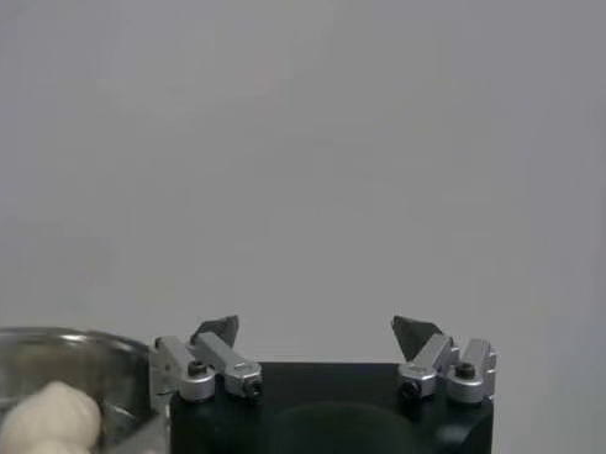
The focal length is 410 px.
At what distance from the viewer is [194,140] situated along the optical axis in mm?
599

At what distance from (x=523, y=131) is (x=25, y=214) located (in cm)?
80.5

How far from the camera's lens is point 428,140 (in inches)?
18.12

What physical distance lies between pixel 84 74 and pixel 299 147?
16.53 inches

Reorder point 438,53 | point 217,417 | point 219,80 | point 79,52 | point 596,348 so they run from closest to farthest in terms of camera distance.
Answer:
point 217,417 → point 596,348 → point 438,53 → point 219,80 → point 79,52

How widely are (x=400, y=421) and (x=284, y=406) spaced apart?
1.57 inches

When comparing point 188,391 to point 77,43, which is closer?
point 188,391

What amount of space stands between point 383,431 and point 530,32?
0.453 meters

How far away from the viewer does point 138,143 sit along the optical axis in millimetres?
635

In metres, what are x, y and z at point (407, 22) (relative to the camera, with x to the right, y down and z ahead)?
(0.124, -0.242, 0.480)

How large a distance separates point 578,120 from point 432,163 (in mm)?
146

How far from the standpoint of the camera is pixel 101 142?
0.662 m

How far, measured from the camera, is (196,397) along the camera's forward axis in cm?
14.1

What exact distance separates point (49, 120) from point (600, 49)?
80.2 centimetres

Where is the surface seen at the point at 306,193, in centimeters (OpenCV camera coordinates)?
(0.5, -4.4, 52.5)

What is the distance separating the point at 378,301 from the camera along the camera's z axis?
481 millimetres

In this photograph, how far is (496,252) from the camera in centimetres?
43.8

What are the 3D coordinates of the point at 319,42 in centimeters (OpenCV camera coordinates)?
(2.1, -24.0, 52.6)

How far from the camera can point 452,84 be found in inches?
17.89

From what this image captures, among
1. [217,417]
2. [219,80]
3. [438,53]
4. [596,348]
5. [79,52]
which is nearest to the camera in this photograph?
[217,417]

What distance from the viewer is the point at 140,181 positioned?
63.4 centimetres

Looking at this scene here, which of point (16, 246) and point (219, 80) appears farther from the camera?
point (16, 246)

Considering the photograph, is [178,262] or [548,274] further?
[178,262]
